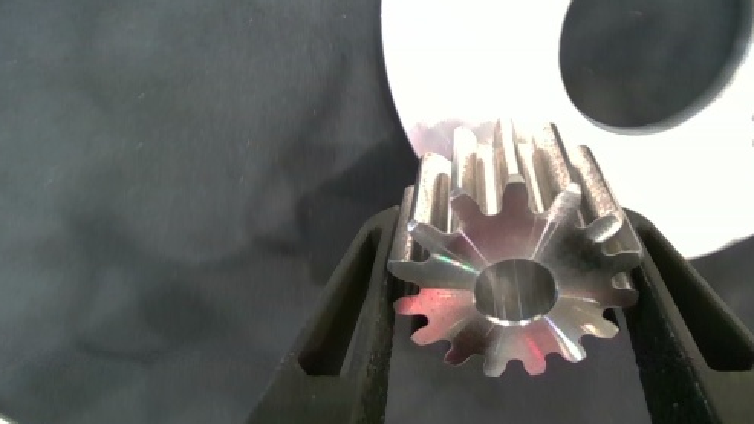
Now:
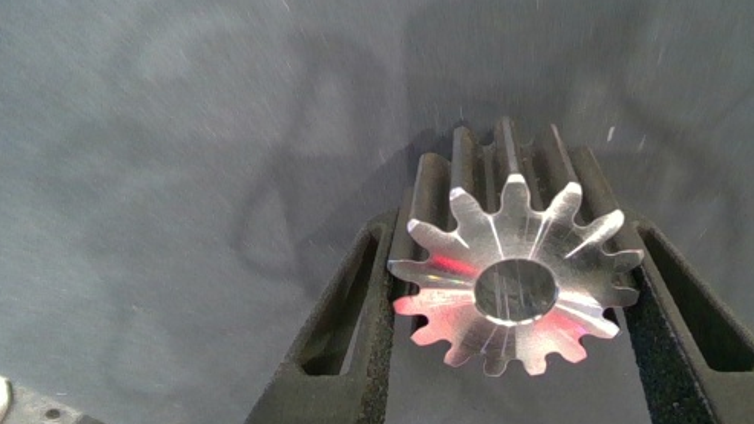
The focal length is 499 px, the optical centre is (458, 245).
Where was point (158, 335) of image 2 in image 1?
out of view
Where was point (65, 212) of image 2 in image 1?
[239, 411]
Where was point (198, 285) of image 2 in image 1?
out of view
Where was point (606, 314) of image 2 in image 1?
on the gripper
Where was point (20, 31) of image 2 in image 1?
[264, 327]
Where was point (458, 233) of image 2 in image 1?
moved
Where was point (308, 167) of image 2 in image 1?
[418, 410]
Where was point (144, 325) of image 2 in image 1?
out of view
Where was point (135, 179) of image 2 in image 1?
hidden
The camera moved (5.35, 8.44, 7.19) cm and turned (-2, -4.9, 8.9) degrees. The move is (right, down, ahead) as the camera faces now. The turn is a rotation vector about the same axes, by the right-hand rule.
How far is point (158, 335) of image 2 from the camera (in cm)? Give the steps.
Match in image 1: out of view, so can't triangulate
Depth ≈ 17.4 cm
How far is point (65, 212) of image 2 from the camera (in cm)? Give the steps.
Match in image 1: (239, 411)
Lens distortion: small
Corrected for the turn = (239, 411) rotated by (2, 4.9, -8.9) degrees = (316, 414)
Disparity in x = 316 - 65 = 251 px
Pixels from centre = 316 - 458 = -142 px
Depth = (focal length * move right - pixels from centre * move ahead) / disparity = (499 * 5.35 - (-142) * 7.19) / 251 = (2669.65 - (-1020.98)) / 251 = 3690.63 / 251 = 14.7 cm
